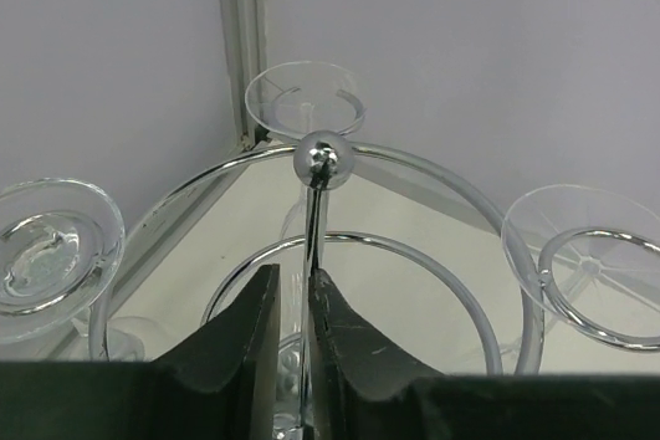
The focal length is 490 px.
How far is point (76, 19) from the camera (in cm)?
33.9
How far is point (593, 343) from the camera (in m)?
0.404
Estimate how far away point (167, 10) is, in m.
0.411
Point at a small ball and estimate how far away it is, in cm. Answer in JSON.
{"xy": [325, 154], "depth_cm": 11.2}
